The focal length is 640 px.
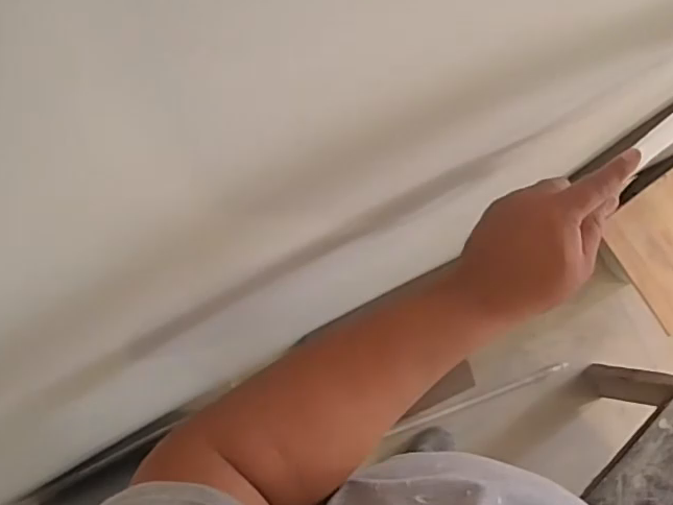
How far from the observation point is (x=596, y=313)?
1.46 m

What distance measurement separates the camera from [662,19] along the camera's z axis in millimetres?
281

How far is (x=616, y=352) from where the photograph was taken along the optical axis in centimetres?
138.7

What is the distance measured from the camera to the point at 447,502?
0.37 m

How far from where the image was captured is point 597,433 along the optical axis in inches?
54.09

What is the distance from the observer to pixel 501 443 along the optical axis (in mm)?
1422

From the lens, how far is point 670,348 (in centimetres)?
143.2

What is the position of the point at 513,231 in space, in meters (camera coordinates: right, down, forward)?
(0.116, -0.014, 0.410)

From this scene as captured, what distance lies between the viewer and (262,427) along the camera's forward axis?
37.6cm

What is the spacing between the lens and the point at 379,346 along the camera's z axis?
1.313ft
